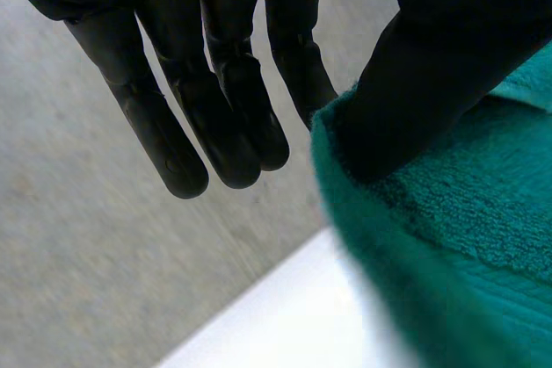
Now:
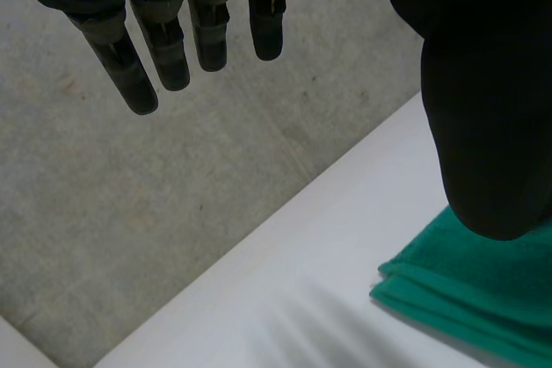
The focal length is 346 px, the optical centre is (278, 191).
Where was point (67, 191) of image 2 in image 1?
[4, 292]
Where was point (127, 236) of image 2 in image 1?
[63, 340]
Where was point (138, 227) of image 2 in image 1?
[76, 329]
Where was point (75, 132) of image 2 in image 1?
[23, 233]
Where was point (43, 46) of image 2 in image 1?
[4, 152]
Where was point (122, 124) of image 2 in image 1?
[73, 225]
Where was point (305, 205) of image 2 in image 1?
[248, 311]
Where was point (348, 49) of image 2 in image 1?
[297, 159]
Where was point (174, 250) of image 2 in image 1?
[112, 354]
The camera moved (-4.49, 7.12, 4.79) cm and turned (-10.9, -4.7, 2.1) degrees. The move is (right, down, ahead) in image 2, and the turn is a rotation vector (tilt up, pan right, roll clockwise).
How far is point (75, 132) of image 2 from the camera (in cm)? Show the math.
In image 1: (23, 233)
Lens distortion: small
Without the rotation = (23, 233) rotated by (10.9, 4.7, -2.1) degrees = (66, 175)
Shift in y = 175 - 132 = 43 px
Pixels from centre = 175 - 191 = -16 px
Depth = (focal length * move down - pixels from centre * move ahead) / shift = (346 * 7.12 - (-16) * 4.79) / 43 = (2463.52 - (-76.64)) / 43 = 2540.16 / 43 = 59.1 cm
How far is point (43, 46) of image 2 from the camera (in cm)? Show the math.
In image 1: (4, 152)
Lens distortion: small
Without the rotation = (4, 152) rotated by (10.9, 4.7, -2.1) degrees = (36, 97)
Shift in y = 97 - 46 = 51 px
Pixels from centre = 97 - 191 = -94 px
Depth = (focal length * move down - pixels from centre * move ahead) / shift = (346 * 7.12 - (-94) * 4.79) / 51 = (2463.52 - (-450.26)) / 51 = 2913.78 / 51 = 57.1 cm
